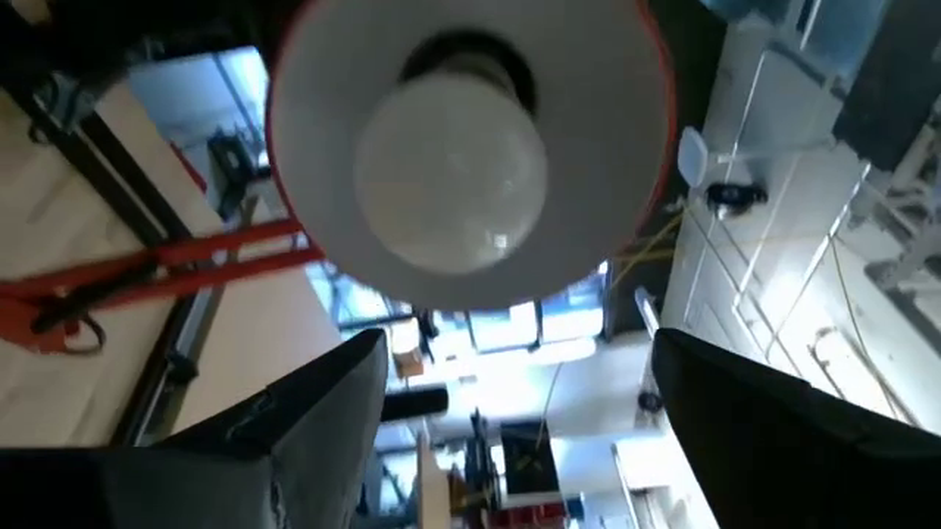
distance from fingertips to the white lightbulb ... 46 mm
